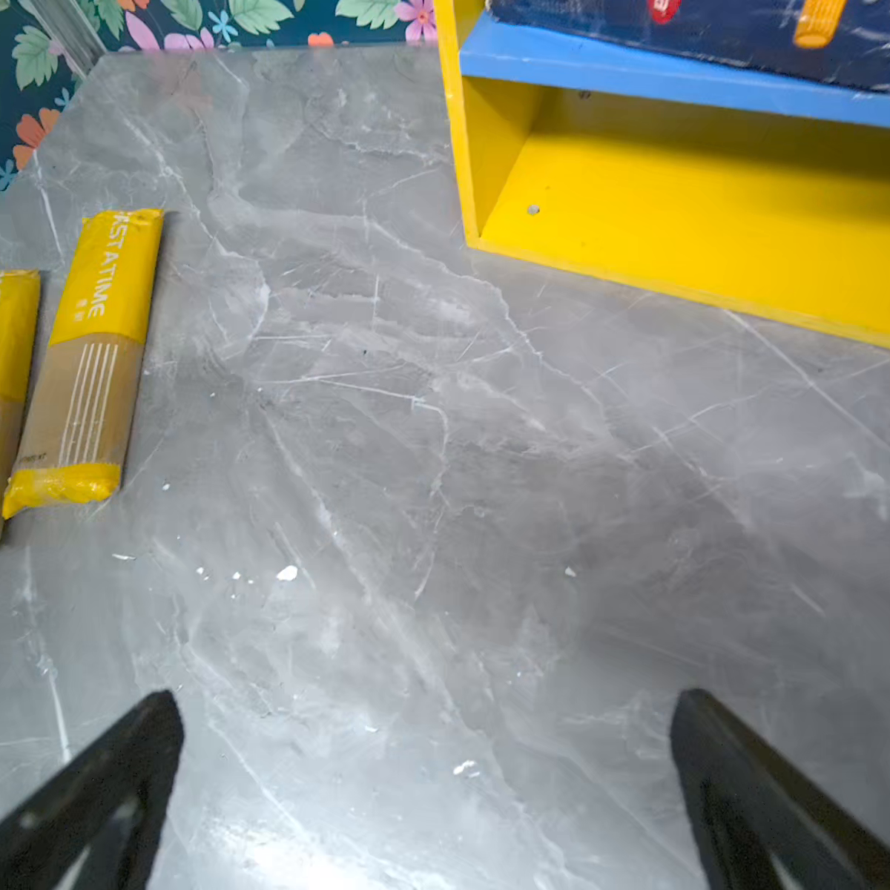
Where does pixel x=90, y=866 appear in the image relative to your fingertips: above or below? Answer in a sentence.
Pixel x=90, y=866 appears below the fingertips in the image.

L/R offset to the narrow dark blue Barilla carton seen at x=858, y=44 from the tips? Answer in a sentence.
The side offset from the fingertips to the narrow dark blue Barilla carton seen at x=858, y=44 works out to 17.0 centimetres right.

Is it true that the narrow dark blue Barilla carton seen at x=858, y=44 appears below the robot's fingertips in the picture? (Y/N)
N.

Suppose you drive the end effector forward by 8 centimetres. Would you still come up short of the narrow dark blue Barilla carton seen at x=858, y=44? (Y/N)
Y

